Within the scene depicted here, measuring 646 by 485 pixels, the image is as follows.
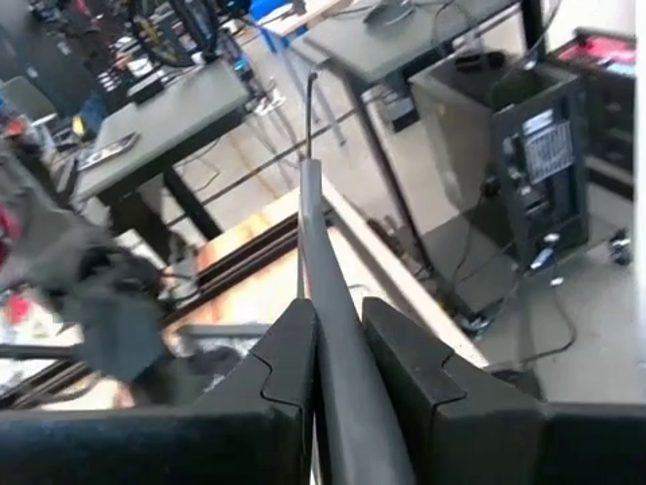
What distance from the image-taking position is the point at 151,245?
3.415 ft

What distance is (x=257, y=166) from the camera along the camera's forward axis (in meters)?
2.777

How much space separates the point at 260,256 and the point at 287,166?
6.200 feet

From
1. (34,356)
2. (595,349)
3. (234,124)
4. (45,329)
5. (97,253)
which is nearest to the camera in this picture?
(97,253)

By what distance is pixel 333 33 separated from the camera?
0.978 metres

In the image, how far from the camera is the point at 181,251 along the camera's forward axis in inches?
35.82

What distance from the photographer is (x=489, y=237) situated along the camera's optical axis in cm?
146.6

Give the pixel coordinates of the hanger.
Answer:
(320,342)

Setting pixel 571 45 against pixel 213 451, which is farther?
pixel 571 45

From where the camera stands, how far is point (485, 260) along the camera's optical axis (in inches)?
57.13

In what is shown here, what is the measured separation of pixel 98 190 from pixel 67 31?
1.915 feet

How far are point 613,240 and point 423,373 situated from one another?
1559 mm

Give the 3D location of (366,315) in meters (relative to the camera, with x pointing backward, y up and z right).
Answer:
(-0.094, -0.016, 0.009)

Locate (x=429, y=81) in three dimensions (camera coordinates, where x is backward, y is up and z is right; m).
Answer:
(-1.307, 0.476, 0.314)

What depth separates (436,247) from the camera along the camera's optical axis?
5.212ft

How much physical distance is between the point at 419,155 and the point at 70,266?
1975mm

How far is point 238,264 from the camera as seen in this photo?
2.706 ft

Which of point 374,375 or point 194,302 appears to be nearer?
point 374,375
